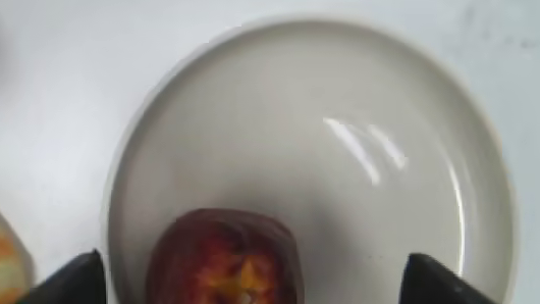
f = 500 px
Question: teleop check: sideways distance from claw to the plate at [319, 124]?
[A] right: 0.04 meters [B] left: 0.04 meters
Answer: [A] right: 0.04 meters

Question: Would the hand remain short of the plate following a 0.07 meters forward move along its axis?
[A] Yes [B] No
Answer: [A] Yes

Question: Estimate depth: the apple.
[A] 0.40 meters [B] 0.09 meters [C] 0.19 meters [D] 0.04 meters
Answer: [C] 0.19 meters

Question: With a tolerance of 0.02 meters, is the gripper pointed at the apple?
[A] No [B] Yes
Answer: [A] No

